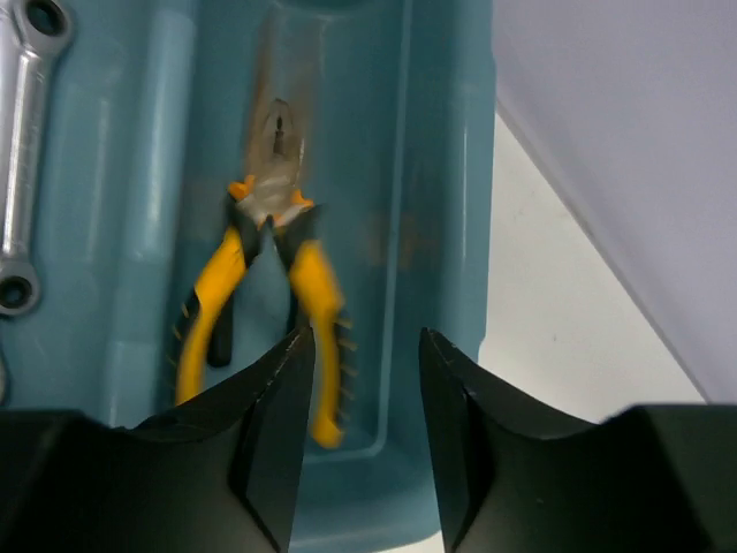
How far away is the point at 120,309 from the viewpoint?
0.550 ft

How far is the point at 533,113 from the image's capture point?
0.335 m

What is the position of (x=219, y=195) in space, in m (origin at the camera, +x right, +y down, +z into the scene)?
(-0.073, -0.040, 0.228)

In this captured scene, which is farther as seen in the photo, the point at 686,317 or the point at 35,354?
the point at 686,317

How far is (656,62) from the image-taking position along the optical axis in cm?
25.9

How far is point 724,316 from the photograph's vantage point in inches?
14.80

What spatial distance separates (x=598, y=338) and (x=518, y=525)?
370 millimetres

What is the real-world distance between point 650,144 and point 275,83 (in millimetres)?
245

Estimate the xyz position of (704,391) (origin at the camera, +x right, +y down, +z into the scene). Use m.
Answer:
(0.347, 0.119, 0.458)

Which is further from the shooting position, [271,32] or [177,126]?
[271,32]

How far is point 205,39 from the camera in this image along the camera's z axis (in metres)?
0.226

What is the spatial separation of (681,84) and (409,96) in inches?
6.52

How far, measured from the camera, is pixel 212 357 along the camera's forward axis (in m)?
0.221

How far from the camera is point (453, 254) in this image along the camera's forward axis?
7.92 inches

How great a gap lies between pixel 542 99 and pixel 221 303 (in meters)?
0.262

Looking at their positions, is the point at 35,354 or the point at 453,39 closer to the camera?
the point at 35,354

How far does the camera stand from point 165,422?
0.073 meters

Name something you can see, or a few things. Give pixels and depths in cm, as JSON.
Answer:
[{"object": "silver wrench", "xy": [23, 151], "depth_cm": 18.9}, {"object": "blue tray", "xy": [443, 173], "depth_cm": 20.7}]
